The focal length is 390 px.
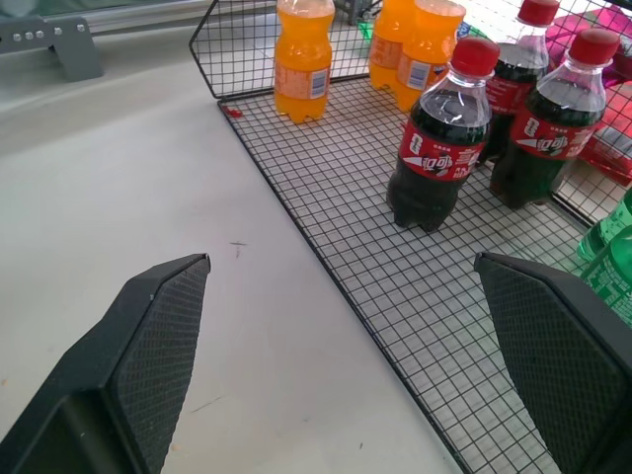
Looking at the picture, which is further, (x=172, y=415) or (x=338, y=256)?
(x=338, y=256)

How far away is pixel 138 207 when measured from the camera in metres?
0.344

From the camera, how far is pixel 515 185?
14.41 inches

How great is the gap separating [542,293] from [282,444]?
0.203 m

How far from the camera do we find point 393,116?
1.583 feet

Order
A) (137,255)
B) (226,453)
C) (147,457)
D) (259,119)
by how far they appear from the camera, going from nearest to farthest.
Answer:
(147,457), (226,453), (137,255), (259,119)

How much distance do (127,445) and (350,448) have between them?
0.202 meters

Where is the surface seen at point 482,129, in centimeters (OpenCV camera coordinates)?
(12.3, -7.6, 28.1)

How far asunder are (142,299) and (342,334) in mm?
225

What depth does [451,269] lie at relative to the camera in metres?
0.329

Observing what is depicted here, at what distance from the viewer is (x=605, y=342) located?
0.061 meters

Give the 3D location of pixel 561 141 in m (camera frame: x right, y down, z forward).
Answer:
(0.206, -0.078, 0.320)

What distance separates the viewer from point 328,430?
239 millimetres

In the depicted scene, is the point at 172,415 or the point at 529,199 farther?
the point at 529,199

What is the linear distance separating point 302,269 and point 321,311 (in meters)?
0.041

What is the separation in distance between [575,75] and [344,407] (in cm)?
29.9

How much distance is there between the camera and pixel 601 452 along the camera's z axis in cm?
6.1

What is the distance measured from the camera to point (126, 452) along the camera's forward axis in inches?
2.44

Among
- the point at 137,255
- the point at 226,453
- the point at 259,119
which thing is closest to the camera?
the point at 226,453

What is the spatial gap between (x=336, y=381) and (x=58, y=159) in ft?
1.107

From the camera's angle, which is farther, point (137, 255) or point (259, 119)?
point (259, 119)

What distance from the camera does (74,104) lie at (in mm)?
445

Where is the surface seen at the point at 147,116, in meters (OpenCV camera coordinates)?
(-0.186, -0.135, 0.440)
